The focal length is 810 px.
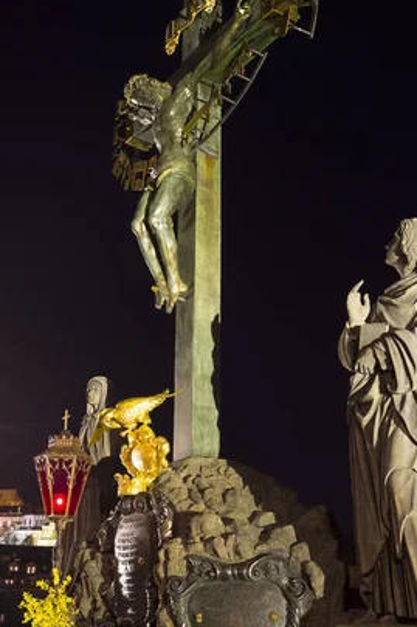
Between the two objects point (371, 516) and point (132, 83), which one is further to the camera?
point (132, 83)

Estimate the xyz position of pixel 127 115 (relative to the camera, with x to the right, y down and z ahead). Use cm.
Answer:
(-106, -259, 1073)

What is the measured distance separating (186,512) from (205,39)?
606 cm

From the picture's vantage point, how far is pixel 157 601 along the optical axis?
284 inches

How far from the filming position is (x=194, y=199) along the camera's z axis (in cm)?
968

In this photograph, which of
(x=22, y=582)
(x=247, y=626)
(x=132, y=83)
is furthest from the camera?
(x=22, y=582)

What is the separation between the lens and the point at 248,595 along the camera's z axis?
6.53 m

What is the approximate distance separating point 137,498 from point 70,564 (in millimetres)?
3278

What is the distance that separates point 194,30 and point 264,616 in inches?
291

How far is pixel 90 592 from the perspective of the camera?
8.40 meters

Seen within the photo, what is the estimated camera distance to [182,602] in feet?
21.5

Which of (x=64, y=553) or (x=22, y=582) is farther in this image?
(x=22, y=582)

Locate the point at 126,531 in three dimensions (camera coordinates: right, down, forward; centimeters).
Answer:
(-81, 215, 788)

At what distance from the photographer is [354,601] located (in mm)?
7270

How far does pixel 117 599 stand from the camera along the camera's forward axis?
7.92 meters

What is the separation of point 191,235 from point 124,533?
3550 mm

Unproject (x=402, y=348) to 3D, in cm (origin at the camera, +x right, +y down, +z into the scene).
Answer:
(128, 23, 531)

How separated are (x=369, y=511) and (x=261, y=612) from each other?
5.55 feet

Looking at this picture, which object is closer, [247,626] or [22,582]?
[247,626]

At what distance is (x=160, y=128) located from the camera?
9998 millimetres

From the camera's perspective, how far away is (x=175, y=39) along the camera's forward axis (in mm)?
10686

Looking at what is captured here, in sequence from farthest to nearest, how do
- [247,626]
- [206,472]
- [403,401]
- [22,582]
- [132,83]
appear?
[22,582] > [132,83] > [206,472] > [247,626] > [403,401]

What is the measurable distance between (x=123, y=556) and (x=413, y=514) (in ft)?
12.1
